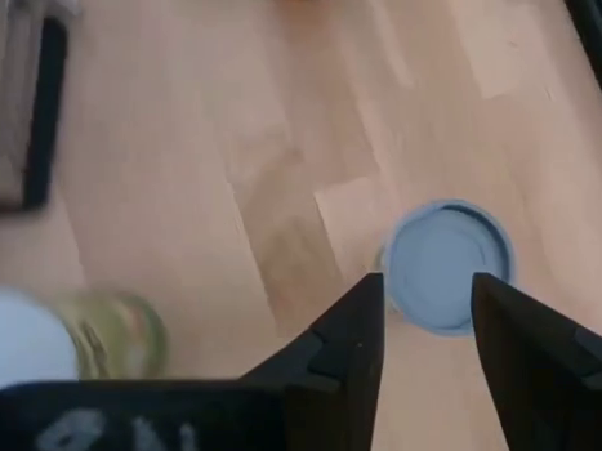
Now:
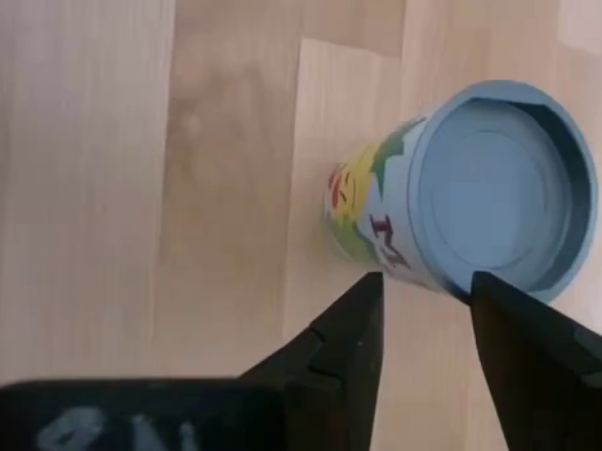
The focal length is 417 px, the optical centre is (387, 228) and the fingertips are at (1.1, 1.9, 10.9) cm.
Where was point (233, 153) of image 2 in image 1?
[305, 282]
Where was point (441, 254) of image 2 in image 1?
[421, 313]
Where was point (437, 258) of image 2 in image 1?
[419, 316]
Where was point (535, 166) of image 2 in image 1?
[475, 243]
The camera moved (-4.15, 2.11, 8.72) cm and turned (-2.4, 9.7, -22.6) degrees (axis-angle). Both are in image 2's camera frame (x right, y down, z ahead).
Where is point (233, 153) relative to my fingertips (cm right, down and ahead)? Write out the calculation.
Same point in image 1: (305, 282)
Lens distortion: small
Without the rotation = (305, 282) rotated by (2.4, -9.7, 22.6) degrees = (219, 216)
Shift in y = 216 − 153 = 63 px
Pixels from centre = 216 − 228 = -12 px
Depth = (focal length × move down − pixels from centre × move ahead) ÷ shift = (417 × 2.11 − (-12) × 8.72) ÷ 63 = (879.87 − (-104.64)) ÷ 63 = 984.51 ÷ 63 = 15.6 cm
Right of the camera = (x − centre x) × depth ÷ focal length = (233 − 387) × 15.6 ÷ 417 = -5.8 cm
Down from the camera = (y − centre y) × depth ÷ focal length = (153 − 228) × 15.6 ÷ 417 = -2.8 cm
From the fingertips = (right, down, depth) − fingertips = (-5.8, -2.8, 15.6) − (1.1, 1.9, 10.9) = (-6.9, -4.7, 4.7) cm
Between the fingers? no
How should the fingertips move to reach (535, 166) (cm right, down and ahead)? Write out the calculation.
Same point in image 1: (475, 243)
Lens distortion: small
Without the rotation = (475, 243) rotated by (2.4, -9.7, 22.6) degrees = (396, 244)
Shift in x = 396 − 535 = -139 px
Pixels from centre = 396 − 387 = 9 px
Depth = (focal length × move right − pixels from centre × move ahead) ÷ shift = (417 × (-4.15) − 9 × 8.72) ÷ (-139) = (-1730.55 − 78.48) ÷ (-139) = -1809.03 ÷ (-139) = 13.0 cm
Right of the camera = (x − centre x) × depth ÷ focal length = (535 − 387) × 13.0 ÷ 417 = 4.6 cm
Down from the camera = (y − centre y) × depth ÷ focal length = (166 − 228) × 13.0 ÷ 417 = -1.9 cm
From the fingertips = (right, down, depth) − fingertips = (4.6, -1.9, 13.0) − (1.1, 1.9, 10.9) = (3.5, -3.8, 2.1) cm
Between the fingers? no
